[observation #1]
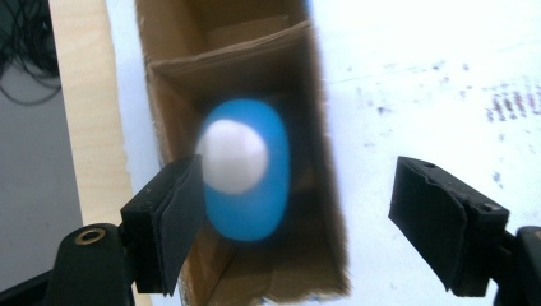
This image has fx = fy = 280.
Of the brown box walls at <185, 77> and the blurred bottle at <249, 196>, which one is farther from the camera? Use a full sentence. Of the blurred bottle at <249, 196> and the brown box walls at <185, 77>, the one with the larger depth is the brown box walls.
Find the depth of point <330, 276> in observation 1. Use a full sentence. Point <330, 276> in observation 1 is at a depth of 167 mm.
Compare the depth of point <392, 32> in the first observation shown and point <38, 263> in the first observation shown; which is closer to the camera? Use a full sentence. Between point <392, 32> in the first observation shown and point <38, 263> in the first observation shown, the lens is nearest to point <392, 32> in the first observation shown.
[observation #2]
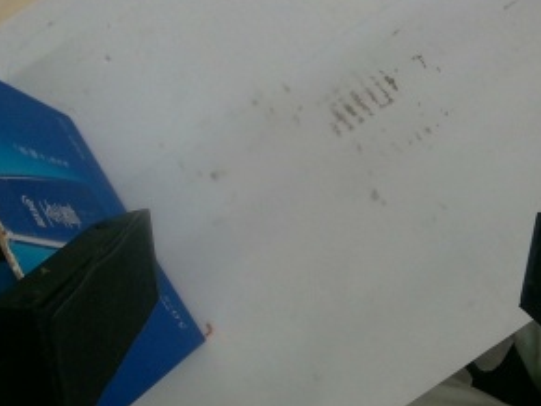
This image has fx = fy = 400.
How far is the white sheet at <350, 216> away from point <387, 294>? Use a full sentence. The vector from the white sheet at <350, 216> to point <387, 294> has a length of 74 mm.
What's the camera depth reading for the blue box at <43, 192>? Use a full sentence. Looking through the camera, the blue box at <43, 192> is about 269 mm away.
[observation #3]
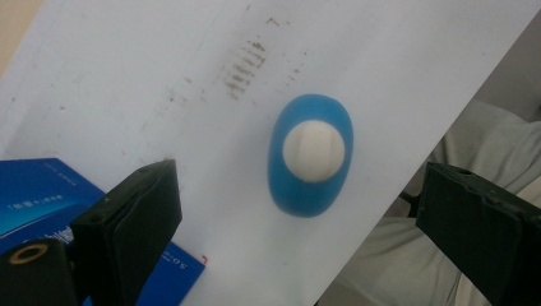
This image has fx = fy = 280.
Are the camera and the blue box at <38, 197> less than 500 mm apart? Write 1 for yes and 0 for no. 1
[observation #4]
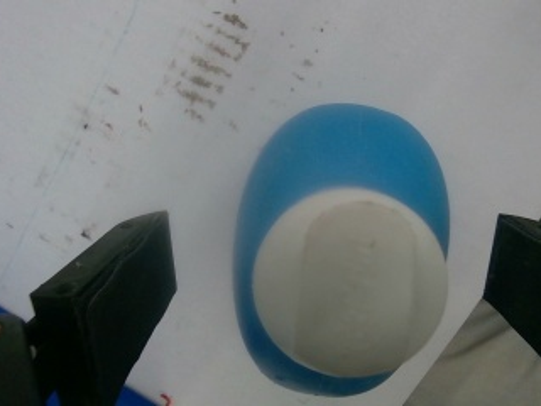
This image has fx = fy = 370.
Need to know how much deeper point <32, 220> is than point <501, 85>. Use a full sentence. The distance from the camera to point <32, 220> exceeds that to point <501, 85> by 51 mm.
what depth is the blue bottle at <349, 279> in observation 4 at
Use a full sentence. The estimated depth of the blue bottle at <349, 279> in observation 4 from the camera is 52 mm.
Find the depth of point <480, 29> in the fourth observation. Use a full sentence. The z-distance from the camera to point <480, 29> in the fourth observation is 221 mm.
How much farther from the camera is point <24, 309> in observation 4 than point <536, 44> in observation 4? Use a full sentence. The depth gap between point <536, 44> in observation 4 and the farther point <24, 309> in observation 4 is 65 mm.
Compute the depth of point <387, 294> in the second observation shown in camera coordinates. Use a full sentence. As far as I can tell, point <387, 294> in the second observation shown is 343 mm from the camera.
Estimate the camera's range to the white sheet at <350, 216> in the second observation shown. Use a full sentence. The distance from the camera to the white sheet at <350, 216> in the second observation shown is 352 mm.
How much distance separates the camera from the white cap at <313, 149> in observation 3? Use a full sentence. The photo places the white cap at <313, 149> in observation 3 at a depth of 141 mm.
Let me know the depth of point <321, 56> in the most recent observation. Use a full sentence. The camera's distance to point <321, 56> in the most recent observation comes out to 235 mm.
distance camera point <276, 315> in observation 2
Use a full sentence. The scene depth at point <276, 315> in observation 2 is 354 mm.
